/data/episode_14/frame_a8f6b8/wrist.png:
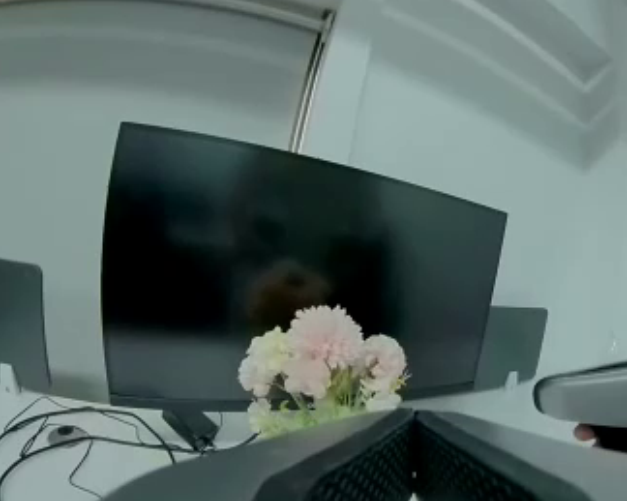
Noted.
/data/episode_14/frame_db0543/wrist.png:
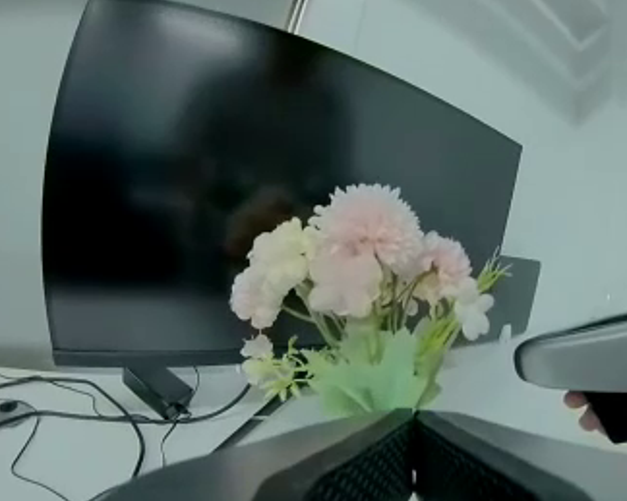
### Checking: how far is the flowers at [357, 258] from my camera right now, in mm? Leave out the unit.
154

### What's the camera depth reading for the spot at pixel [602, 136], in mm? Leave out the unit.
676

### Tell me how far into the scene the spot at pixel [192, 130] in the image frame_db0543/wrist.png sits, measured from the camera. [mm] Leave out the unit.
272

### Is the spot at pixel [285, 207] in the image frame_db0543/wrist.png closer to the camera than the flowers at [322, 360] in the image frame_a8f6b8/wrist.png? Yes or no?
no

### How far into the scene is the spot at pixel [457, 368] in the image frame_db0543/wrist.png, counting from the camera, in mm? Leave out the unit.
514

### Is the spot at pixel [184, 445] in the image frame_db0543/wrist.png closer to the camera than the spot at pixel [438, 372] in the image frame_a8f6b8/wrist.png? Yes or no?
yes

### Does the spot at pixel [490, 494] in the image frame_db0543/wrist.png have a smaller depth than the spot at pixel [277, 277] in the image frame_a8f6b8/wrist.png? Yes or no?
yes

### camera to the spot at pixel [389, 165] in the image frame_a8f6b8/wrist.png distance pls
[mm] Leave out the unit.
641

